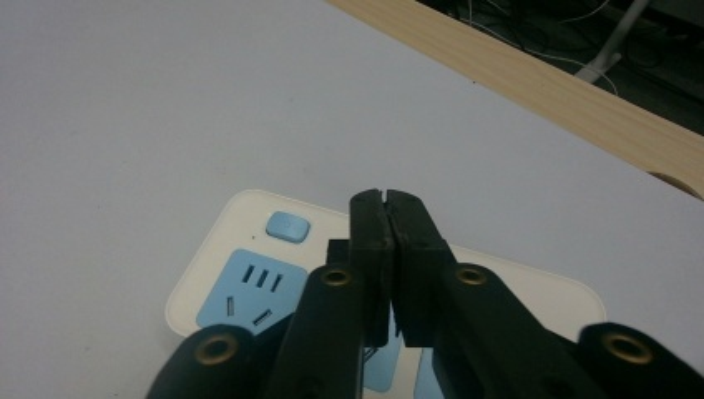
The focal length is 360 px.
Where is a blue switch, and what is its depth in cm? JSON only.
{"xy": [288, 225], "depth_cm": 15.8}
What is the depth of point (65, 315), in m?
0.165
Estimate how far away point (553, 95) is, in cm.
29.4
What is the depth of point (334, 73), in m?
0.274
